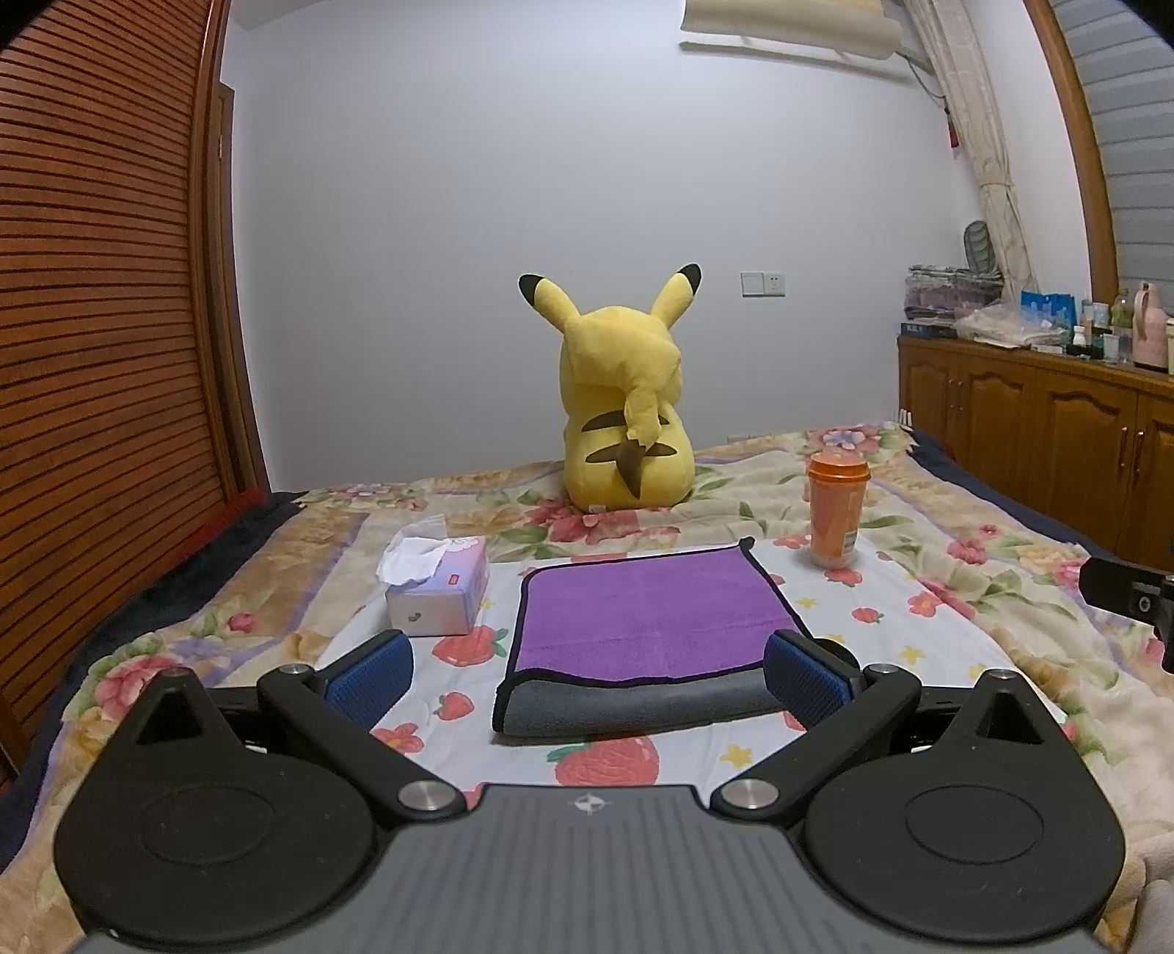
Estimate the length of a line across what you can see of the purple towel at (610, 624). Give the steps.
True span ≈ 29.4 cm
Edge pixels: (515, 638), (783, 601)
Apparent span = √((783 − 515)² + (638 − 601)²) = 271 px
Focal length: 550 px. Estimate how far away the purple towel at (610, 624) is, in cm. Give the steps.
Distance = focal length × true span / apparent span = 550 × 29.4 / 271 = 59.7 cm
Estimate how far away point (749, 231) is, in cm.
175.4
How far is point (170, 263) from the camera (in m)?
0.70
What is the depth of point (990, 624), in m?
0.48
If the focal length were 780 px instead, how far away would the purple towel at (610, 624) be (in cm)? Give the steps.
Distance = focal length × true span / apparent span = 780 × 29.4 / 271 = 84.6 cm
